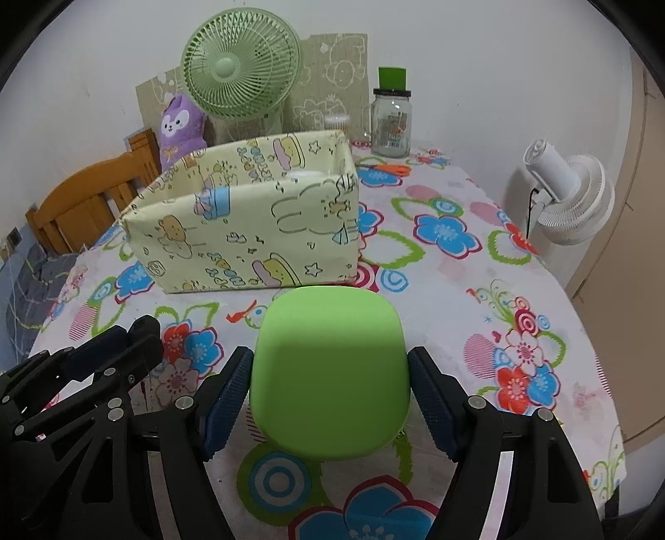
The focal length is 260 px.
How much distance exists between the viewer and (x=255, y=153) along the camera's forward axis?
0.867ft

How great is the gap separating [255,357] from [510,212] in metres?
0.891

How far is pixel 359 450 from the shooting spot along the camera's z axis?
3.42 inches

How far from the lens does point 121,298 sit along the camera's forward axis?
22.7 centimetres

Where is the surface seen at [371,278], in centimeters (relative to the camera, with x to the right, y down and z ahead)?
(3.6, -0.5, 22.4)

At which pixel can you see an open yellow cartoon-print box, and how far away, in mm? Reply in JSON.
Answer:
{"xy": [249, 233], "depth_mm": 172}

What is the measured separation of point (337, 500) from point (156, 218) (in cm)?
22.1

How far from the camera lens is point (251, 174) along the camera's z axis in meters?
0.281

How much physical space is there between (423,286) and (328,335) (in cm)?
12.6

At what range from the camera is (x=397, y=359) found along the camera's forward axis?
11.4cm

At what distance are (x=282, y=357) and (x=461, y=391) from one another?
0.257 feet

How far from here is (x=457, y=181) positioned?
37.3 cm

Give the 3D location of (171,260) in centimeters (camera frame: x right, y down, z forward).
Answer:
(-13.7, -2.1, 19.1)

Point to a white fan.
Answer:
(570, 195)

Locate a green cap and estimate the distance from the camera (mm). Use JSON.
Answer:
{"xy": [392, 79], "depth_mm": 340}

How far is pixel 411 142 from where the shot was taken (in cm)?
53.5

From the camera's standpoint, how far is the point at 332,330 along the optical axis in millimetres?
124

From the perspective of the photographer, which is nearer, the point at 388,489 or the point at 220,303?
the point at 388,489

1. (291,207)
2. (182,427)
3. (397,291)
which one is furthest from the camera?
(397,291)
